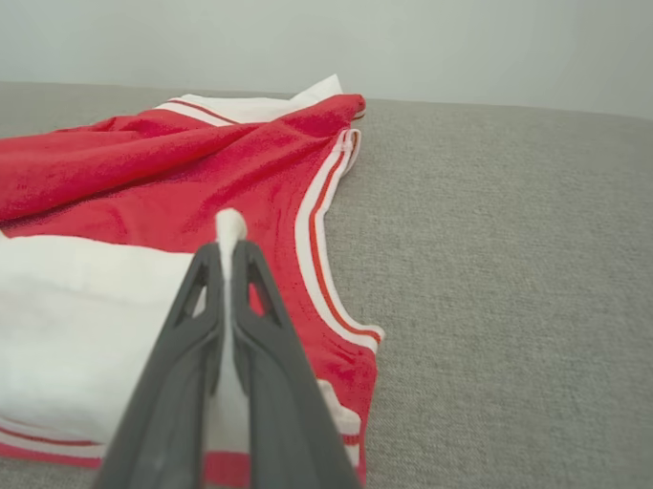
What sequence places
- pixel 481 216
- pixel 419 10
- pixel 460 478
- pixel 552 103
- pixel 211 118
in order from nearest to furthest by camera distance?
pixel 460 478 < pixel 481 216 < pixel 211 118 < pixel 419 10 < pixel 552 103

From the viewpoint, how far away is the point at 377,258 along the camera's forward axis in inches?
9.29

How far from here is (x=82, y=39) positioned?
1.828 ft

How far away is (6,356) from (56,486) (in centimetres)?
5.4

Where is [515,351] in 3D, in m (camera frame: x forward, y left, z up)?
(0.204, -0.076, -0.044)

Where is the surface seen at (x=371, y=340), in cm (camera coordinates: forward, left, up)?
(19.2, -1.8, -3.8)

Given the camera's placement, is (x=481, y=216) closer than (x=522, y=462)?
No

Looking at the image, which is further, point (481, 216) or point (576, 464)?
point (481, 216)

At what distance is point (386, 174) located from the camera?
0.297 metres

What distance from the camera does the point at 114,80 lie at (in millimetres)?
588

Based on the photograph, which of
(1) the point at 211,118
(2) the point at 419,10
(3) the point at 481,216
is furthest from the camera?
(2) the point at 419,10

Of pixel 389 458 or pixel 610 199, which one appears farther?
pixel 610 199

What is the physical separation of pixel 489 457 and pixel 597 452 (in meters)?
0.039

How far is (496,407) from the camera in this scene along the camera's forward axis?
0.602 feet

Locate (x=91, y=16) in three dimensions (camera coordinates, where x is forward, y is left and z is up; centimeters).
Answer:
(54.1, 29.3, 28.9)

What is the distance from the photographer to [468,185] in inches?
11.61

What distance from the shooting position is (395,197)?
27.7cm

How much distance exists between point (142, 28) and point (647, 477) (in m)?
0.614

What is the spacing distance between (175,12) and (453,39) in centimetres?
32.7

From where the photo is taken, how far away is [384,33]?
55.1 cm

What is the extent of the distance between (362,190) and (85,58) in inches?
19.52

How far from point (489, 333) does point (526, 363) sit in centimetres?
1.7

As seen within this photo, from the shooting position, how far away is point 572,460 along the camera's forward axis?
0.172 metres
